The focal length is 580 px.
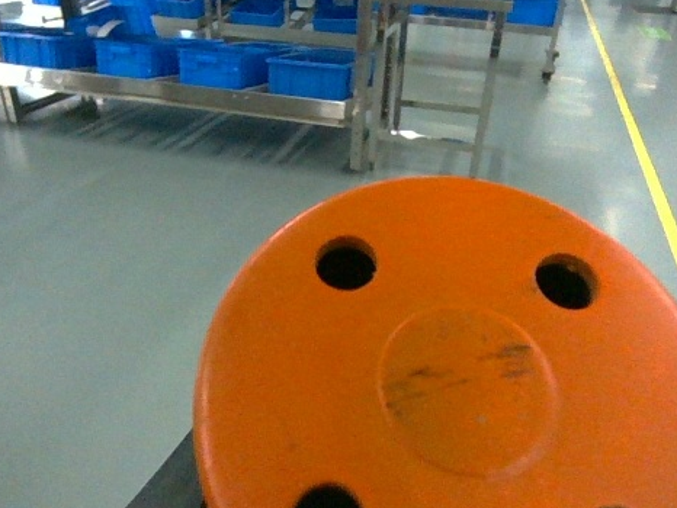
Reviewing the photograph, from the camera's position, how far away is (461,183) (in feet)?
0.298

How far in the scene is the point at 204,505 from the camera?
0.076m

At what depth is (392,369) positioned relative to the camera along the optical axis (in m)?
0.077

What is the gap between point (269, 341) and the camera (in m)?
0.080

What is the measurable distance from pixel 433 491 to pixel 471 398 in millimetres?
12

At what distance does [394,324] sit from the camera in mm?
81

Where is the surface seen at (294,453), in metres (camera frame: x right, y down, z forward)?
(-0.006, 0.025, 0.072)

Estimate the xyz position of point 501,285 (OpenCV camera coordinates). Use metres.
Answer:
(0.023, 0.004, 0.083)

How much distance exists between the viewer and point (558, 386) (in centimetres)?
7.6

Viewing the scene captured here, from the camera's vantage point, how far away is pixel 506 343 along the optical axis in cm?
7.9

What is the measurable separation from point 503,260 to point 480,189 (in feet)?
0.040

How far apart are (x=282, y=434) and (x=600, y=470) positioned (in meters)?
0.039

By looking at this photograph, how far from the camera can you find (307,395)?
76 mm

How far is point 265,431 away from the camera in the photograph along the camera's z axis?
0.074 meters

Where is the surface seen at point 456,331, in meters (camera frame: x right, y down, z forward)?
(0.016, 0.011, 0.079)

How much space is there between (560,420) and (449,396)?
1.4 cm

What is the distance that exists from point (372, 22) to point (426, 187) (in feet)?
8.494
